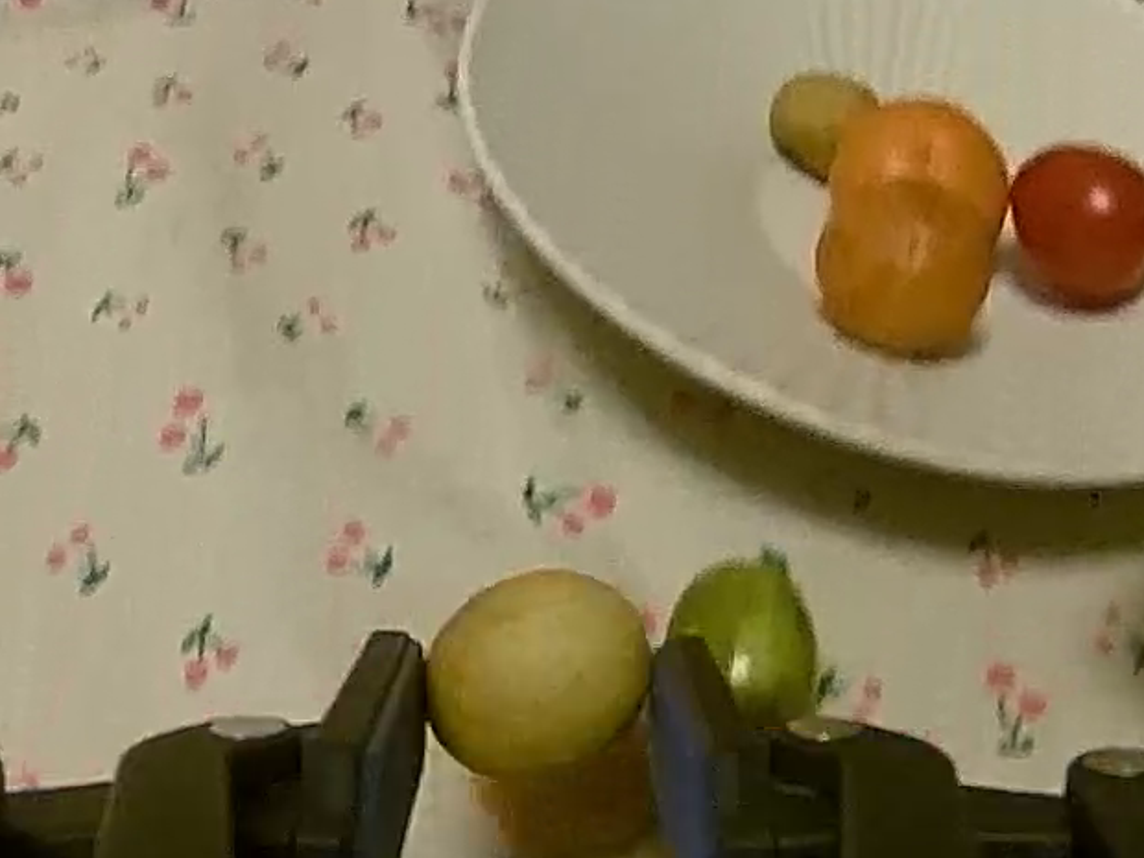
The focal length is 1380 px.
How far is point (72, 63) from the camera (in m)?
0.345
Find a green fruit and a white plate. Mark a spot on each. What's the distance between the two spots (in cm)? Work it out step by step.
Green fruit: at (746, 615), depth ≈ 22.6 cm
White plate: at (633, 48), depth ≈ 33.2 cm
Difference in the image plane ≈ 11.8 cm
Depth difference = 33.2 − 22.6 = 10.6 cm
Total distance = √(difference in the image plane² + depth difference²) = √(11.8² + 10.6²) = 15.9 cm
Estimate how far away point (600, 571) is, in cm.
25.5
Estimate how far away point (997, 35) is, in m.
0.359
